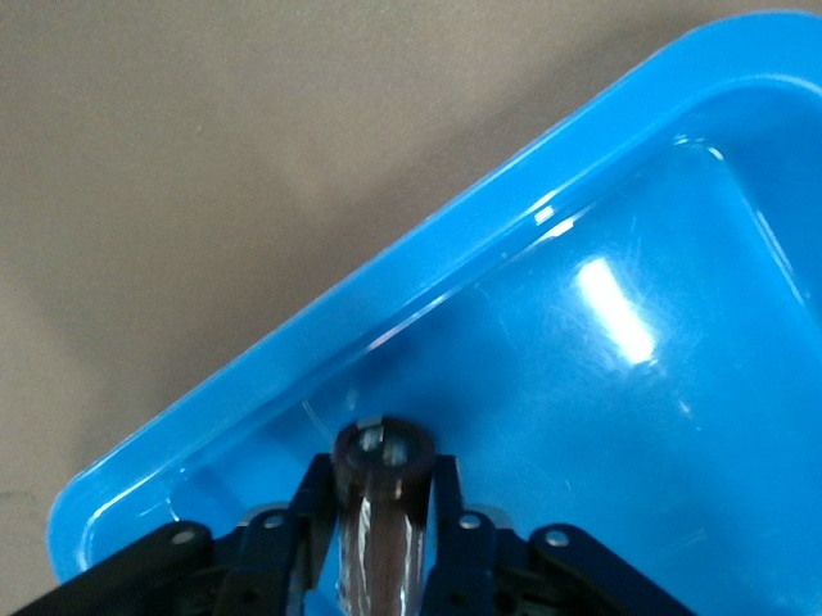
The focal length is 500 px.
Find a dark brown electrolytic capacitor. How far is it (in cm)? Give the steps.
Location: (383, 456)
Endpoints: (341, 517), (425, 517)
Apparent span = 425 - 341 = 84 px
Real span ~ 2.3 cm
Distance = focal length * real span / apparent span = 500 * 2.3 / 84 = 13.7 cm
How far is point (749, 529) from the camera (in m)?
0.164
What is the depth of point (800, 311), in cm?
14.3
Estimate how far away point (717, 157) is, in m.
0.134
